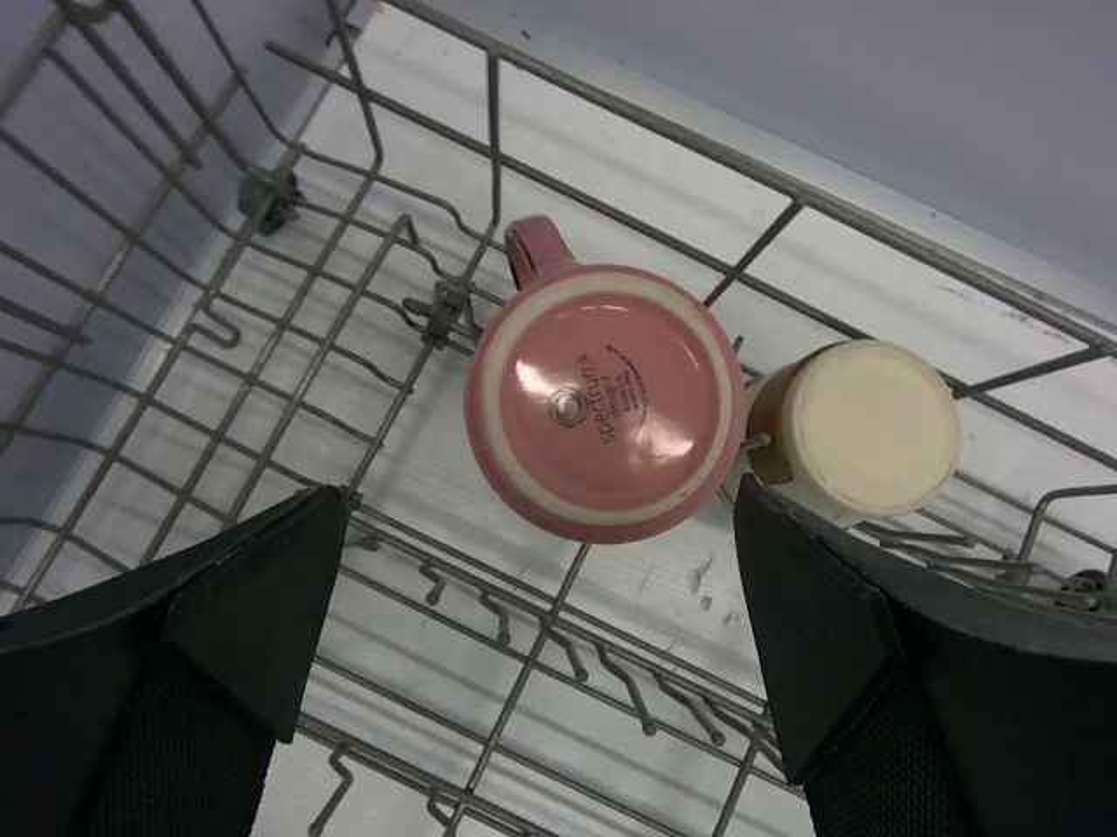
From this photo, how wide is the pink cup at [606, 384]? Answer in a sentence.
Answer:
I'd say 84 mm.
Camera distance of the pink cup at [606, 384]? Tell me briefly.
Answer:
Maybe 205 mm.
